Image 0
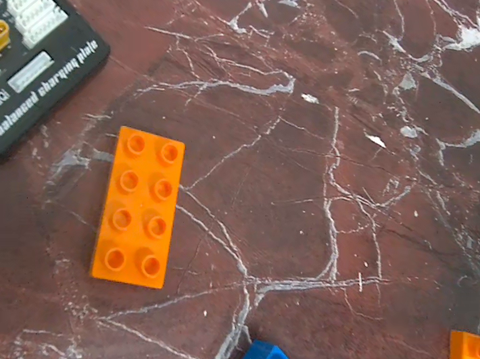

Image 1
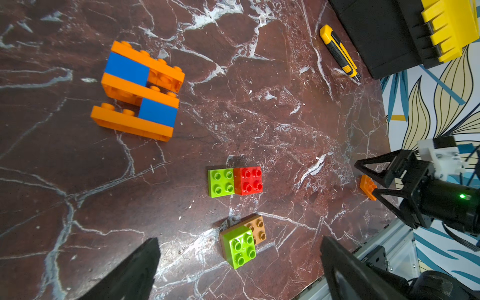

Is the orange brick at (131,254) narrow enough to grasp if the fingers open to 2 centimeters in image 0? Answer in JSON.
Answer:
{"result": false}
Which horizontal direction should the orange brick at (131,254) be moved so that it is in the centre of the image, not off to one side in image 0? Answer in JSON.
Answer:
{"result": "right"}
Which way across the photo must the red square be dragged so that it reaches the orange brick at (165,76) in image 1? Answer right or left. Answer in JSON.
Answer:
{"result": "left"}
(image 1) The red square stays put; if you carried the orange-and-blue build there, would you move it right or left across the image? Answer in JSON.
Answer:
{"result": "right"}
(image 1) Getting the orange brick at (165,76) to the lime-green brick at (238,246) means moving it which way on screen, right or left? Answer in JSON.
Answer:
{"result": "right"}
